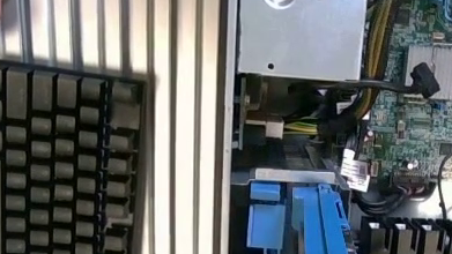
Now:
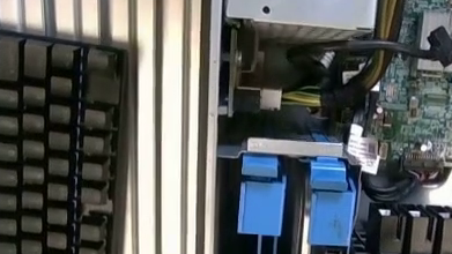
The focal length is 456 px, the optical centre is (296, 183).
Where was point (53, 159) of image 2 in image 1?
[81, 179]
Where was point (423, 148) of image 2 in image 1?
[410, 166]
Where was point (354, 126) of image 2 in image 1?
[347, 150]
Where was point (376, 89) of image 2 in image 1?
[366, 117]
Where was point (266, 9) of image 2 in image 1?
[271, 66]
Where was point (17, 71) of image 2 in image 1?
[51, 102]
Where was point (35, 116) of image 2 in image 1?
[66, 140]
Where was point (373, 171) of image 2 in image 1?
[364, 189]
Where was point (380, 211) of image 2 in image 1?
[370, 225]
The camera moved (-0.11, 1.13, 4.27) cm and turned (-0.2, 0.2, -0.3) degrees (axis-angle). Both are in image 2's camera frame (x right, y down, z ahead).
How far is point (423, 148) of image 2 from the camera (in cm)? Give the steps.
Match in image 1: (410, 166)
Lens distortion: small
With the camera's turn undone = (410, 166) rotated by (0.2, -0.2, 0.3) degrees = (408, 165)
Shift in y = 165 - 148 = 17 px
Pixels from centre = 165 - 183 = -18 px
Depth = (focal length * move down - pixels from centre * move ahead) / shift = (456 * 1.13 - (-18) * 4.27) / 17 = (515.28 - (-76.86)) / 17 = 592.14 / 17 = 34.8 cm
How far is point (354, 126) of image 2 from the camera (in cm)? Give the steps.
Match in image 1: (347, 150)
Lens distortion: small
With the camera's turn undone = (347, 150) rotated by (0.2, -0.2, 0.3) degrees = (346, 149)
Shift in y = 149 - 126 = 23 px
Pixels from centre = 149 - 183 = -34 px
Depth = (focal length * move down - pixels from centre * move ahead) / shift = (456 * 1.13 - (-34) * 4.27) / 23 = (515.28 - (-145.18)) / 23 = 660.46 / 23 = 28.7 cm
